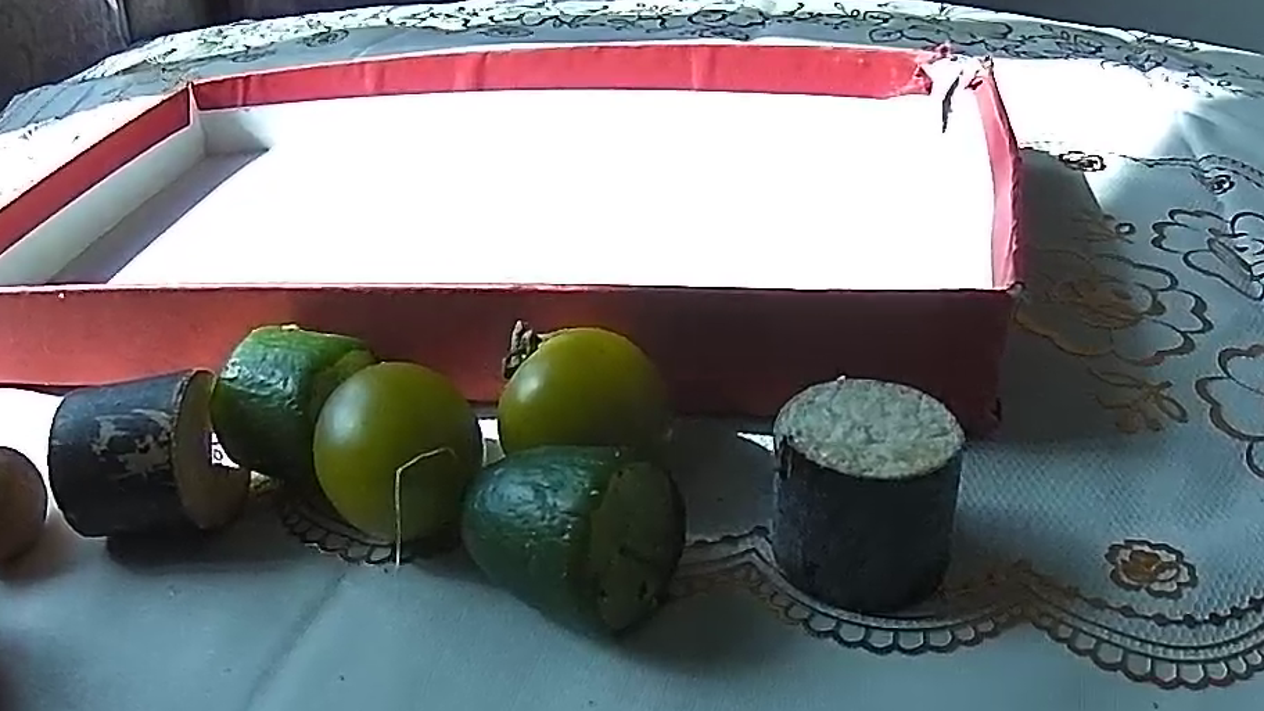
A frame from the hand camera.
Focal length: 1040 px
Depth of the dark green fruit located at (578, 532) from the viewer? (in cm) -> I'd estimate 16.7 centimetres.
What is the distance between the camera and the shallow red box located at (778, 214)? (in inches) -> 12.2 inches, roughly.
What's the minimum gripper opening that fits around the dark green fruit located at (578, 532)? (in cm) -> 3.9 centimetres
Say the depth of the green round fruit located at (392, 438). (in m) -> I'd estimate 0.183 metres.
